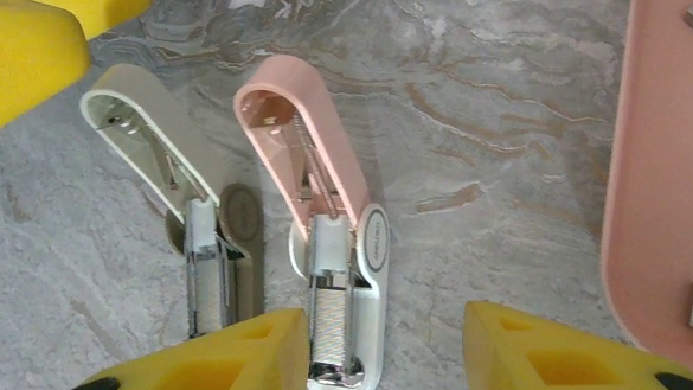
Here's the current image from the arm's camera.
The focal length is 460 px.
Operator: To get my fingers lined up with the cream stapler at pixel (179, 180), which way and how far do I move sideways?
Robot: 0.077 m to the left
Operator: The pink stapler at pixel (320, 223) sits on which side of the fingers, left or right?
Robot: Left
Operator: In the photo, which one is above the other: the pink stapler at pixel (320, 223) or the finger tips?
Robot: The pink stapler at pixel (320, 223)
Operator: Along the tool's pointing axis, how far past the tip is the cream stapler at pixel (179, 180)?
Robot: 0.084 m
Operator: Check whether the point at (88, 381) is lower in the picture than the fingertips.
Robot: Yes
